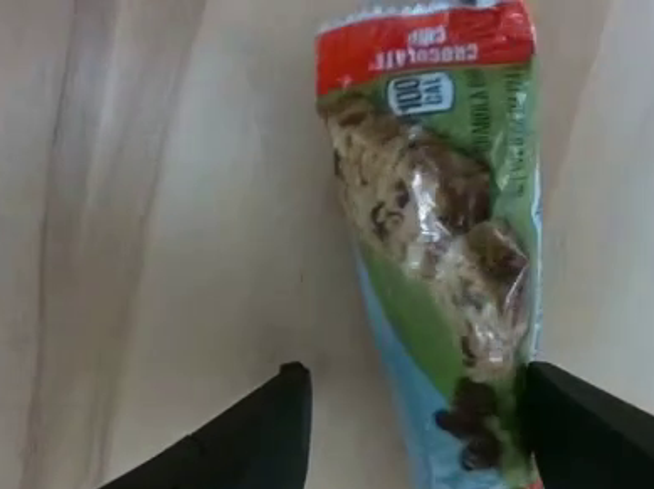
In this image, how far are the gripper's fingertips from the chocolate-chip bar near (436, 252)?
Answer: approx. 1.2 inches
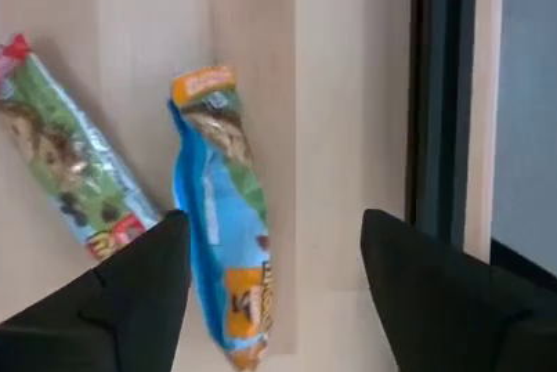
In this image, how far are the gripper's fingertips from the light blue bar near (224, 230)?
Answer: approx. 3.4 inches
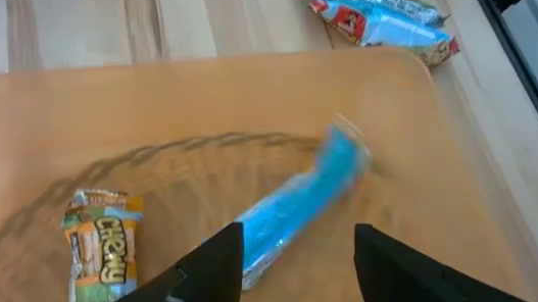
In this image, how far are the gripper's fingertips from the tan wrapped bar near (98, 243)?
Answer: approx. 4.0 inches
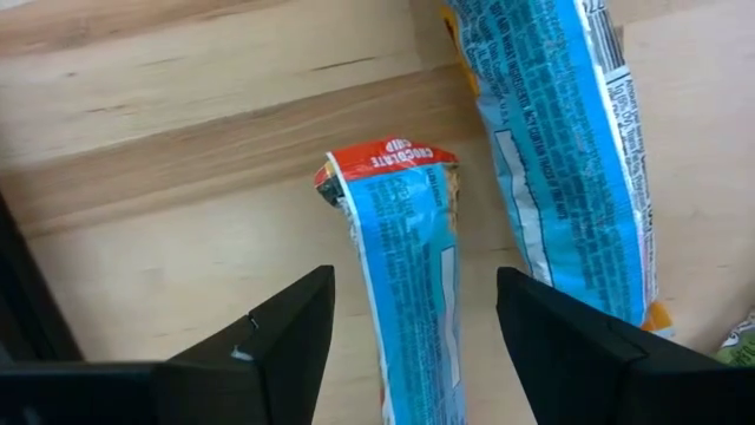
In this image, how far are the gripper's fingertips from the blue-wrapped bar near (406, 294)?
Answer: approx. 0.7 inches
